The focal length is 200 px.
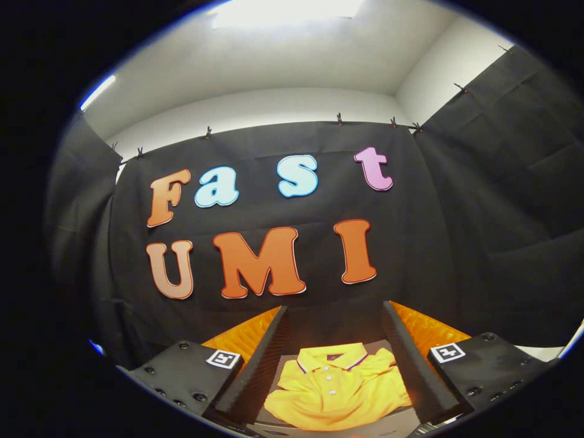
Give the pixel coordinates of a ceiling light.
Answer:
[286, 11]

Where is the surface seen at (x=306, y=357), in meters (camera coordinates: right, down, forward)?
(0.011, 0.350, 0.342)

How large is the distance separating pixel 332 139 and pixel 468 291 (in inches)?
47.88

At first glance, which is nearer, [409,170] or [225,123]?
[409,170]

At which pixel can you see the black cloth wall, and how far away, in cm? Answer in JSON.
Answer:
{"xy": [486, 244], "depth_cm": 58.1}

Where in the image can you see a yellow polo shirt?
[334, 385]

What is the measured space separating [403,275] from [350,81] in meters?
2.079

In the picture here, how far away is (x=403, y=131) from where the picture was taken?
3.491 feet

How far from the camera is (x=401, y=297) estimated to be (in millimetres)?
741

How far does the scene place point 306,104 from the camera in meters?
1.470

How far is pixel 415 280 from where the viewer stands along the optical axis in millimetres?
760

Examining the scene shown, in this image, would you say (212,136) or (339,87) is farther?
(339,87)

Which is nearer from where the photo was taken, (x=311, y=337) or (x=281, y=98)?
(x=311, y=337)

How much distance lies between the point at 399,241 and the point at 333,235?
32.4 cm

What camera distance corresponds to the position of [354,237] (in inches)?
33.22

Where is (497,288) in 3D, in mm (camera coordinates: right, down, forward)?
(891, 361, 469)

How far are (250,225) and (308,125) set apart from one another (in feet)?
2.496

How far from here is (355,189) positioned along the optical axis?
919 millimetres

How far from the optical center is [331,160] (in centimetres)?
99.2

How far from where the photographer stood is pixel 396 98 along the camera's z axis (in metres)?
1.567
